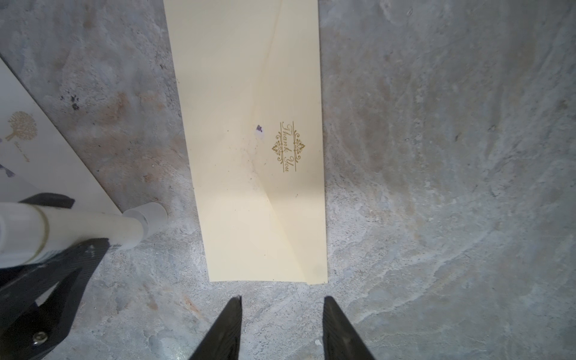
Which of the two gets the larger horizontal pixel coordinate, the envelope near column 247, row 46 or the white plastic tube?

the envelope

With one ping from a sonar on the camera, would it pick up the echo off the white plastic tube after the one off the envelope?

no

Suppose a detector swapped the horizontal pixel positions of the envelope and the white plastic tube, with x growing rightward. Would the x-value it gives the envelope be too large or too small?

too small

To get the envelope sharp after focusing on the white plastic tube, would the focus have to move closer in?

no

